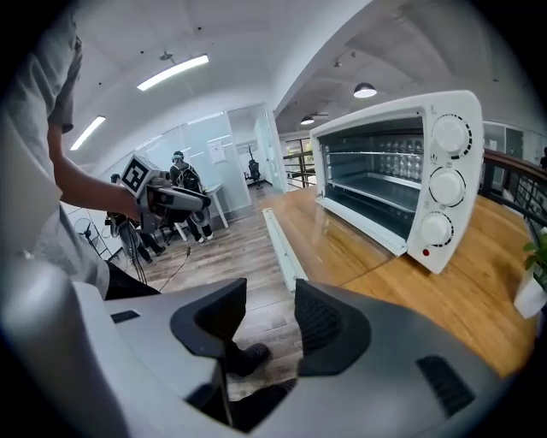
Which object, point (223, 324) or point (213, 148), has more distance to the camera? Point (213, 148)
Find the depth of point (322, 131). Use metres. Approx. 0.31 meters
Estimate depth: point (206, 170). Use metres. Approx. 2.78 meters
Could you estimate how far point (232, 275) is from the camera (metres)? Approx. 1.30 meters
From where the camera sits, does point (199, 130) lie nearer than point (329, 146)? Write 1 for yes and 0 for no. 0
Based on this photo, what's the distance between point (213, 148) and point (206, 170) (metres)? Approx. 0.55 meters
